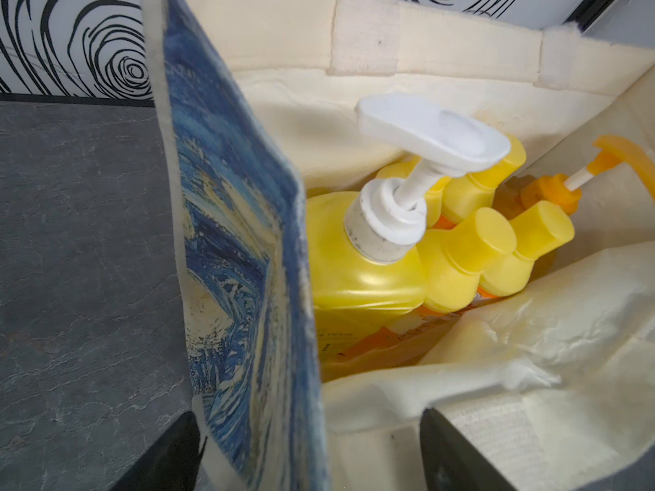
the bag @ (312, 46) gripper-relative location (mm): right by 2, up by 105, forward by 116
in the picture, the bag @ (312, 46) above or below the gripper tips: above
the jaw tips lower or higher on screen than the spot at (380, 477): higher
